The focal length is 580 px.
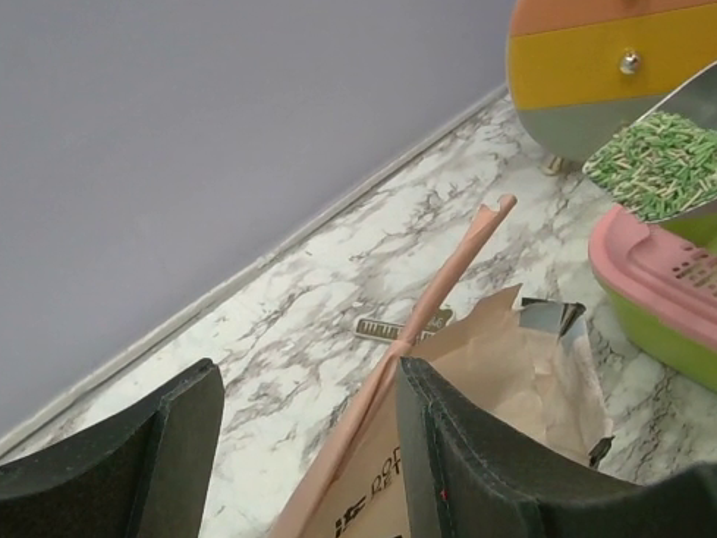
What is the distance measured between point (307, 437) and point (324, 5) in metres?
0.491

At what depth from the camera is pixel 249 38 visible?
63.5cm

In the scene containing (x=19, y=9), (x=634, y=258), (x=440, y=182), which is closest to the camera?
(x=634, y=258)

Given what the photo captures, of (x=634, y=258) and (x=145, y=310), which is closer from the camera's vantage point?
(x=634, y=258)

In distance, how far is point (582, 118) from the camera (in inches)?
24.80

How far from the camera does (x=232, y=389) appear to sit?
56.2cm

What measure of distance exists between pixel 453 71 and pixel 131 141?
0.487 metres

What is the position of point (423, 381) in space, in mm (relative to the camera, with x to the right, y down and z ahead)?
(13, 24, 120)

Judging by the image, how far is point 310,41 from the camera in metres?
0.686

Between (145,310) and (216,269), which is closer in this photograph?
(145,310)

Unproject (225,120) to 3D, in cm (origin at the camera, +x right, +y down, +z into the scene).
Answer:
(-15.0, -16.6, 64.8)

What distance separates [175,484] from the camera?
9.9cm

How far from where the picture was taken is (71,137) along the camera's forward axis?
54.8cm

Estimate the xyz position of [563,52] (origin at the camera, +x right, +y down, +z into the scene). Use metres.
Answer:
(0.206, -0.218, 0.595)

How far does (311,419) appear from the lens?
0.508m

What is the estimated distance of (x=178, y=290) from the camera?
0.683 metres

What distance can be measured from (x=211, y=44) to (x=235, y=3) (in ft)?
0.163

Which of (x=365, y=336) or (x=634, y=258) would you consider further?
(x=365, y=336)

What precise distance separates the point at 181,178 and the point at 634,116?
0.487 meters

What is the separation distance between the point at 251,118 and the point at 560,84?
0.339 metres

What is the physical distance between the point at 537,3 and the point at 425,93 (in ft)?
0.898

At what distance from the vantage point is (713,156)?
0.281 m

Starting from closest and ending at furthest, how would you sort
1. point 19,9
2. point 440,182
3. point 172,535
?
1. point 172,535
2. point 19,9
3. point 440,182
